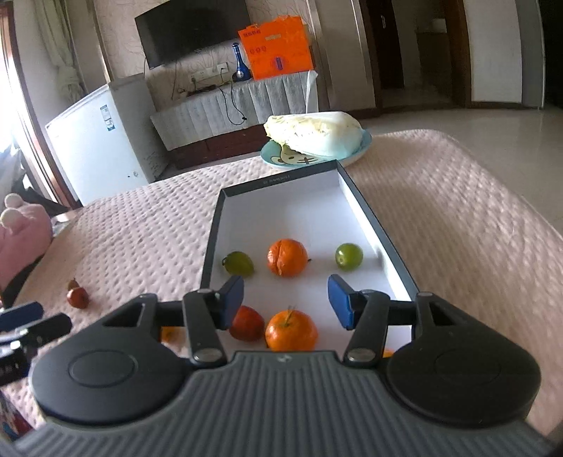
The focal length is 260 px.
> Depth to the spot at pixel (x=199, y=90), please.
186.8 centimetres
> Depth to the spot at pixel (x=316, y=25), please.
157.5 centimetres
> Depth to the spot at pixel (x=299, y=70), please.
148.9 centimetres
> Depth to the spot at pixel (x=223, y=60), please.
178.5 centimetres
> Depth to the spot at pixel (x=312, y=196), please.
37.0 centimetres
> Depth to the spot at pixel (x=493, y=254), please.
21.2 centimetres
